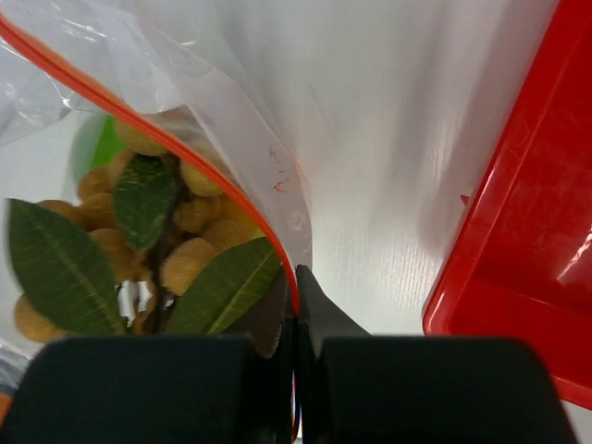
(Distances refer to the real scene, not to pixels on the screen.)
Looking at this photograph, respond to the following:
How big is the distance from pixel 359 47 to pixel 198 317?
199 mm

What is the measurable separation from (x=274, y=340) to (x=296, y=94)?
0.707ft

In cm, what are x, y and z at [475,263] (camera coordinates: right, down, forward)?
(8.8, 1.8, 17.9)

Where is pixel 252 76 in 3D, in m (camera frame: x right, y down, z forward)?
(-0.034, -0.108, 0.260)

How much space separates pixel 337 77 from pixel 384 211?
98 millimetres

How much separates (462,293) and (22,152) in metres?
0.40

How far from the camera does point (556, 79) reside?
149 mm

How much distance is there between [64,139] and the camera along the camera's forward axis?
12.75 inches

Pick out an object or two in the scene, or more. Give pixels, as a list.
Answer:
- zipper strip (248, 203)

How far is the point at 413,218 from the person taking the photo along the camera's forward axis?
257mm

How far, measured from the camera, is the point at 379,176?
10.05 inches

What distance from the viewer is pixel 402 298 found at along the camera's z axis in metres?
0.28

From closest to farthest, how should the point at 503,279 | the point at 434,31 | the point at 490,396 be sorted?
the point at 490,396, the point at 434,31, the point at 503,279

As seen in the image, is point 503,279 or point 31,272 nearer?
point 31,272

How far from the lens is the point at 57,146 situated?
32.9cm

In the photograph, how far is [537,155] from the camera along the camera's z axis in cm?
22.2

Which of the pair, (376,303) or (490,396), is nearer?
(490,396)

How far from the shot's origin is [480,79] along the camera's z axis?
22.1 centimetres
